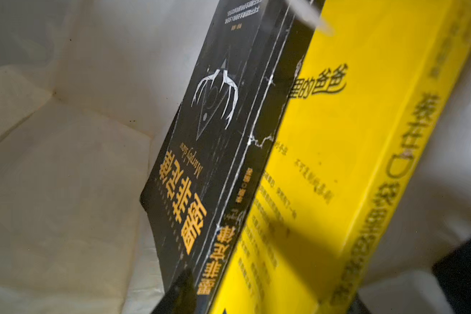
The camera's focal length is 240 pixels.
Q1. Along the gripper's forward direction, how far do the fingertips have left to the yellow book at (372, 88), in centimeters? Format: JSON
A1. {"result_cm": 0.7}

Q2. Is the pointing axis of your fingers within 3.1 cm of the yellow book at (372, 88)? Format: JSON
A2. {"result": false}

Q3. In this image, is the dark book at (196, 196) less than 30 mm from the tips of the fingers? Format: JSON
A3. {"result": false}

